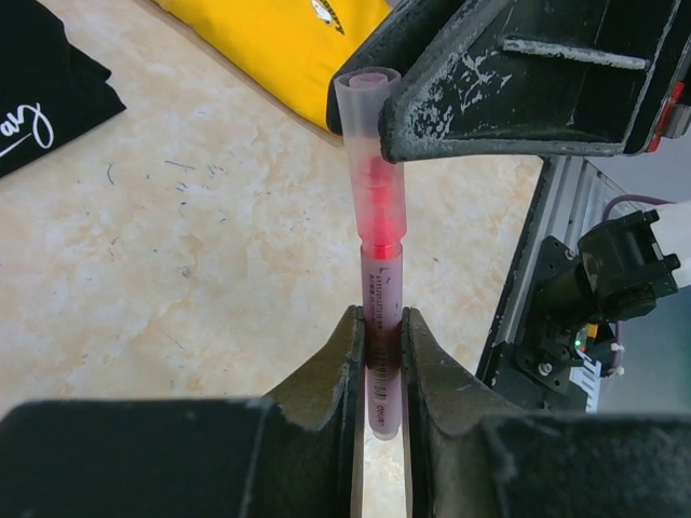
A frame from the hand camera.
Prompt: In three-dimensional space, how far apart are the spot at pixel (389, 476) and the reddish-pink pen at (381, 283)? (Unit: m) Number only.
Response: 0.296

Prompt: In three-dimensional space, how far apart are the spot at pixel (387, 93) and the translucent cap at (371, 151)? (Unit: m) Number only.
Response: 0.012

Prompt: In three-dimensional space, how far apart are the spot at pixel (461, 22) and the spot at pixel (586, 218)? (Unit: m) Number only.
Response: 0.622

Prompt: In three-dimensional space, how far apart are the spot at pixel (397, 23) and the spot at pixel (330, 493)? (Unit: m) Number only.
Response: 0.094

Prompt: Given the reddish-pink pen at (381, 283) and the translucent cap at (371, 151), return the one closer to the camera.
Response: translucent cap

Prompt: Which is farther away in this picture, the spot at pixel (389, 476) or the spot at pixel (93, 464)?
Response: spot at pixel (389, 476)

